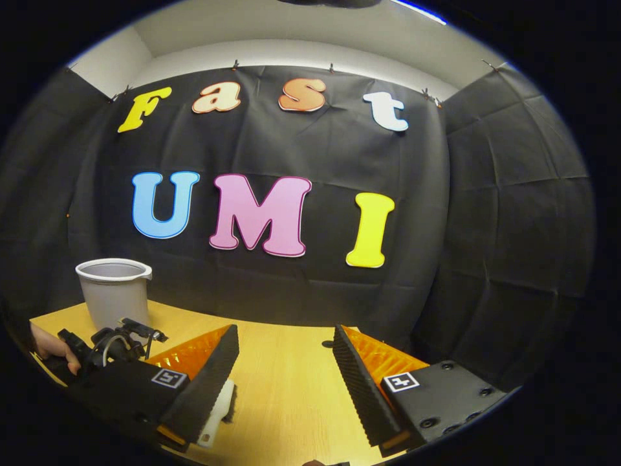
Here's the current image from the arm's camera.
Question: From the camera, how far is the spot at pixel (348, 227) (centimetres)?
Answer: Around 71.2 centimetres.

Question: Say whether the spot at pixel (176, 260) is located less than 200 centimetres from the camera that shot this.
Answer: Yes.

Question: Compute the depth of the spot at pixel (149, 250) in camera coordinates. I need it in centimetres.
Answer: Around 62.3 centimetres.

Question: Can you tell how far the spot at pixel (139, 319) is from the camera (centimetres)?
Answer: Around 36.1 centimetres.

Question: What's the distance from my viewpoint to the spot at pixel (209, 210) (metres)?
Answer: Around 0.656 metres.

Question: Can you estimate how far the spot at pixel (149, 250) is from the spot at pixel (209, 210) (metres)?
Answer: Around 0.325 metres.

